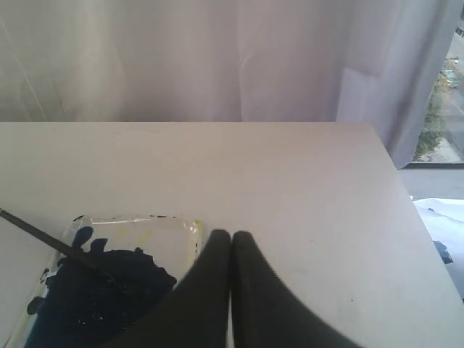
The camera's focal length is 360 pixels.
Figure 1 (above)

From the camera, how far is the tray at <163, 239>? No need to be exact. It's roughly 52 cm from the lens.
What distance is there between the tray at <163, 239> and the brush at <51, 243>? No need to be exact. Around 16 cm.
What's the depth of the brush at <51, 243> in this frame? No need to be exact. It's roughly 52 cm from the lens.
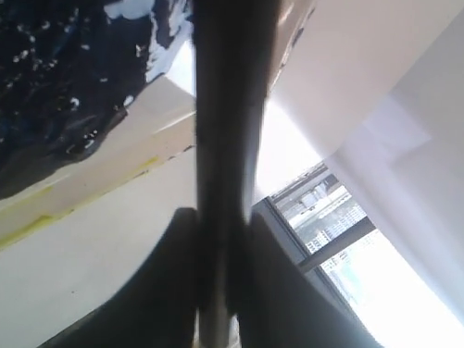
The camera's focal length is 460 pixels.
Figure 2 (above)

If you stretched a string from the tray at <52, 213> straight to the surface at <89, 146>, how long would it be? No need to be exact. Roughly 4 cm.
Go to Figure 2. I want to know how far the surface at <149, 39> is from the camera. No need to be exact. It's 15 cm away.
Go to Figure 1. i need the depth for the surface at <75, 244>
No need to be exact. I'd estimate 52 cm.
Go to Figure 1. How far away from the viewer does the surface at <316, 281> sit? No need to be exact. The surface at <316, 281> sits about 48 cm away.
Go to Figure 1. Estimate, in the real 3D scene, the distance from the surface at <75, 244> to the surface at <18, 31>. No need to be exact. Looks like 44 cm.
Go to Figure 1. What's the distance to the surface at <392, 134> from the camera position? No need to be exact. Approximately 78 cm.
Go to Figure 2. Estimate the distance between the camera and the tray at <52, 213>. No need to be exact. Approximately 20 cm.
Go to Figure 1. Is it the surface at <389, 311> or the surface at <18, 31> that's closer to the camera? The surface at <389, 311> sits closer.
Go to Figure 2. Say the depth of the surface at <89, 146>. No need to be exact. It's about 19 cm away.
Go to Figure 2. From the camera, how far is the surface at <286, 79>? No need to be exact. Looks like 27 cm.
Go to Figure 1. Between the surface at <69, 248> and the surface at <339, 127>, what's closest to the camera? The closer one is the surface at <69, 248>.
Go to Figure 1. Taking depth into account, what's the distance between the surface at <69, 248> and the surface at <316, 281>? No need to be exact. They're about 35 cm apart.
